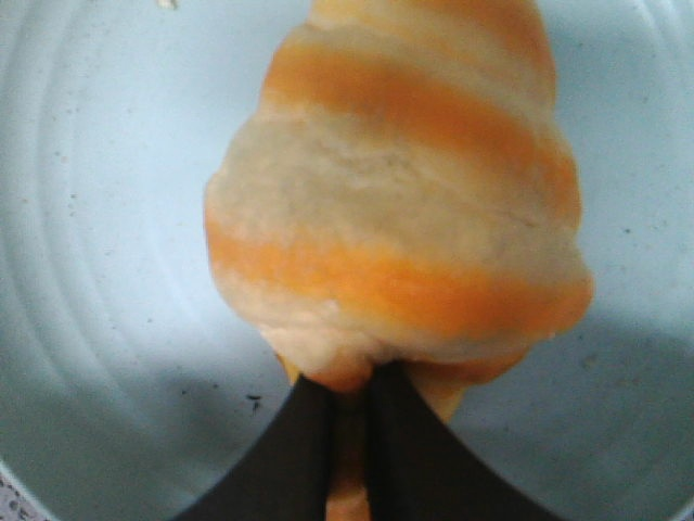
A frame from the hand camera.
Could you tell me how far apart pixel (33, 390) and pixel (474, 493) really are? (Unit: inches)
~3.9 in
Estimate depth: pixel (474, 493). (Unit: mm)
~65 mm
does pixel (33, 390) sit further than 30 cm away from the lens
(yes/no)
No
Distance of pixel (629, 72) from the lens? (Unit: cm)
~14.1 cm
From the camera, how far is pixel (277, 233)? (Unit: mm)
~90 mm
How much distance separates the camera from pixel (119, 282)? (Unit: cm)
~13.1 cm
